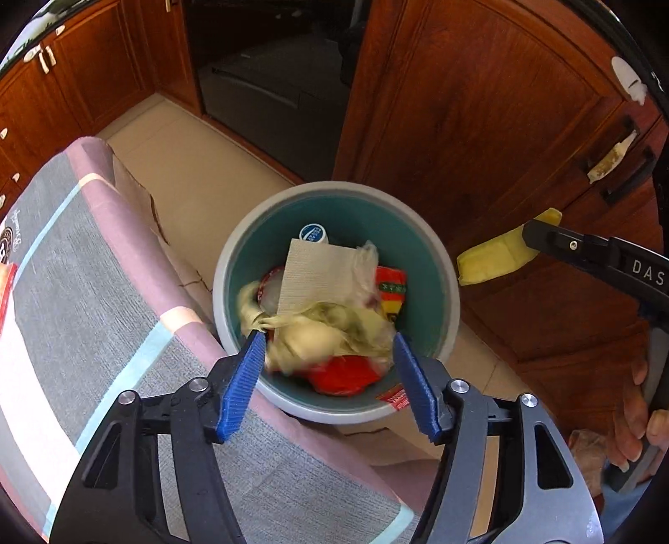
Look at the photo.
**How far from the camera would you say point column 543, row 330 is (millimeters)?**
402

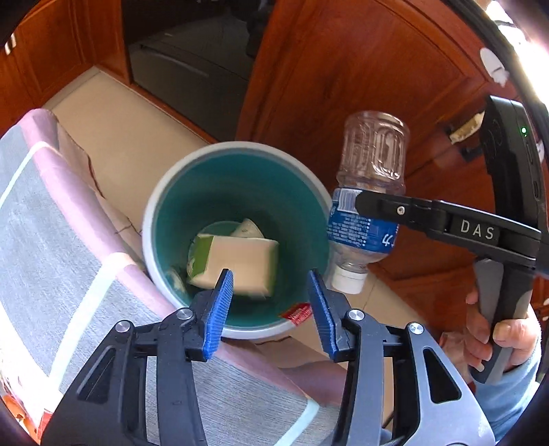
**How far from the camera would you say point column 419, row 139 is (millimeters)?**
259

